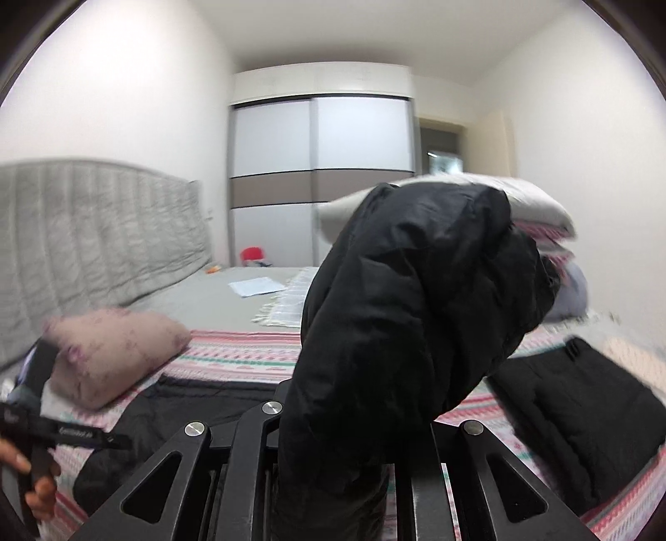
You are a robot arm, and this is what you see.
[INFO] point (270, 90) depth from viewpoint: 1788 millimeters
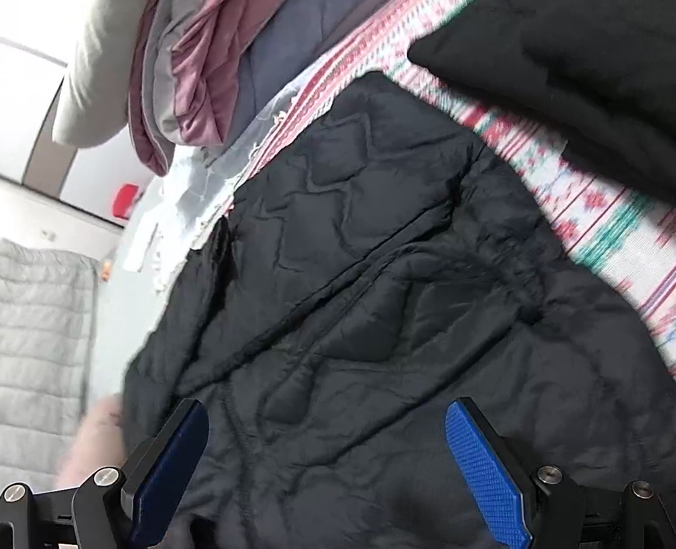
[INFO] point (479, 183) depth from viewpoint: 209 millimeters
